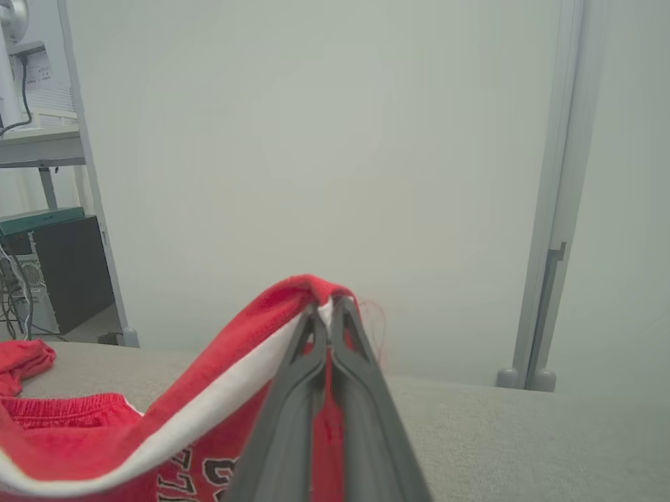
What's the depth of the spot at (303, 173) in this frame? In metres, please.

That's 0.696 metres.

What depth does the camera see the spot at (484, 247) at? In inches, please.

Somewhere near 25.6 inches.

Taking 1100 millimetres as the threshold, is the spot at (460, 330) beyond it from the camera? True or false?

False

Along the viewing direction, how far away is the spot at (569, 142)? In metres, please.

Around 0.590 metres.

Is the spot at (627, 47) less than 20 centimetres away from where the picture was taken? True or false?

False

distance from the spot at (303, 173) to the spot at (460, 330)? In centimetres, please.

Looks like 44.5 centimetres.

